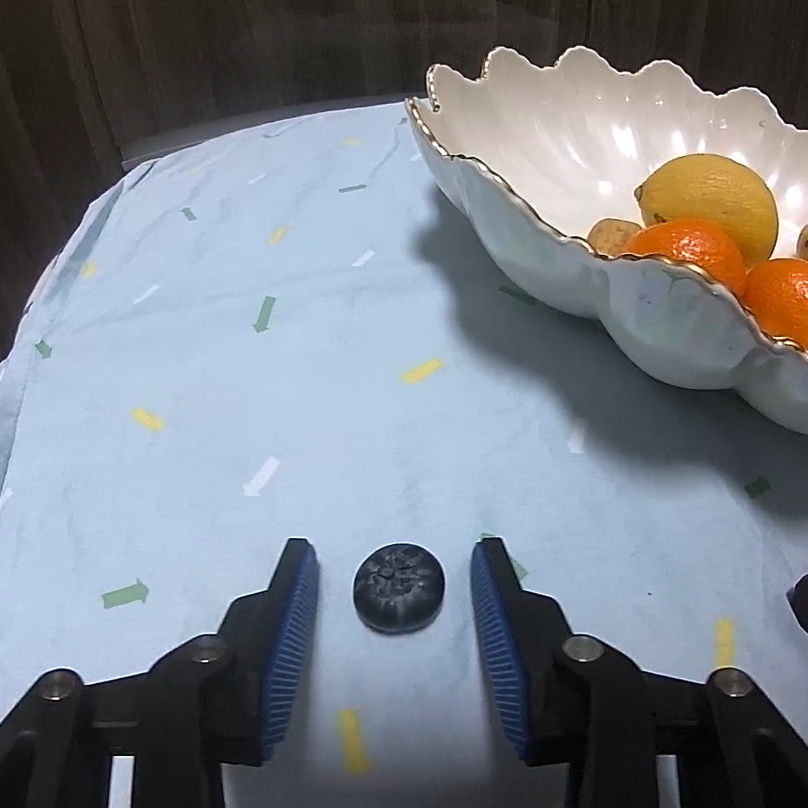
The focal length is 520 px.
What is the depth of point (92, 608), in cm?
11.6
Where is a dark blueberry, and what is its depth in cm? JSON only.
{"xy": [397, 588], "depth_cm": 11.1}
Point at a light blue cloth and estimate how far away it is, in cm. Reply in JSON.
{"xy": [316, 373], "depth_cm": 16.5}
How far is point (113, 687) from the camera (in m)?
0.07
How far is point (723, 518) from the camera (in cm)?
12.6
